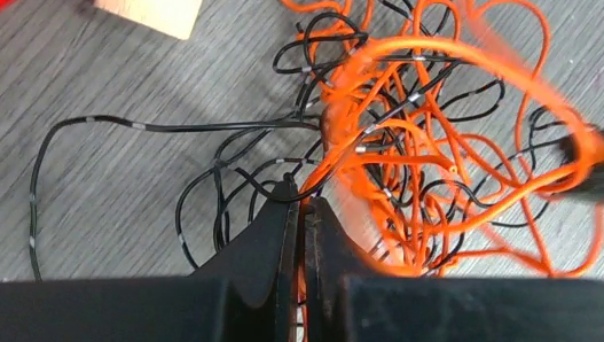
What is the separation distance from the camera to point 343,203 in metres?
0.18

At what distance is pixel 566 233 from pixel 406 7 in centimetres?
15.0

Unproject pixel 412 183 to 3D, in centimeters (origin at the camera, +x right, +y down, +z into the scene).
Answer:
(3.5, 0.4, 15.7)

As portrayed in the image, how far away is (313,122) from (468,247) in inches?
3.84

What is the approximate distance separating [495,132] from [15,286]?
20.0 cm

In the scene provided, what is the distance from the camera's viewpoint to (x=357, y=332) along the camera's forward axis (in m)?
0.03

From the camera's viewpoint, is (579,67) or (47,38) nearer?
(47,38)

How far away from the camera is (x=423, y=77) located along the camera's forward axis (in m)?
0.16

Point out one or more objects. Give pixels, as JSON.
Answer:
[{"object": "cables", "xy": [410, 153]}]

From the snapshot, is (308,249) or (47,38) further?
(47,38)

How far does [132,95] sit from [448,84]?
0.379ft

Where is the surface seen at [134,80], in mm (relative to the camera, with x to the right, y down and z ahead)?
(-48, -26, 141)

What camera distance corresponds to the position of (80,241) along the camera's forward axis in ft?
0.49

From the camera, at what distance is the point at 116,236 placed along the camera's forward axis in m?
0.15

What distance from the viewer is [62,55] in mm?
131

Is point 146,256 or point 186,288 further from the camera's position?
point 146,256

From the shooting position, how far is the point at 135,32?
0.450ft

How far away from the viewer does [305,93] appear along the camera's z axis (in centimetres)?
16.2
